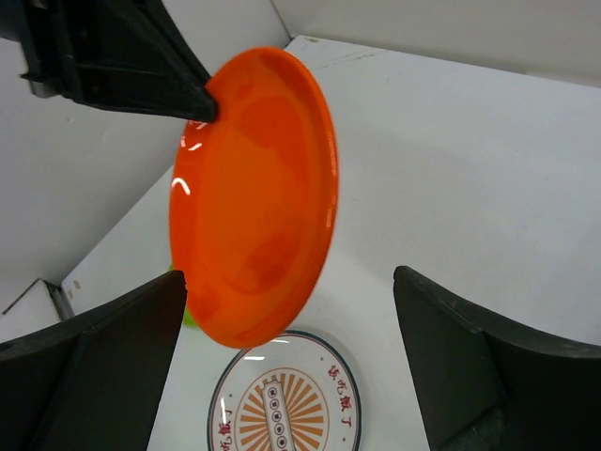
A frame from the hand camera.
> So is point (307, 128) further from the camera than 10 cm, would you say?
Yes
> What distance is point (323, 396) from the camera at?
38.7 cm
> Not the pixel distance, the real one: how far is point (446, 63) from point (60, 368)?
62.4 cm
> For point (316, 395) and point (60, 368), which is farther from the camera?
Point (316, 395)
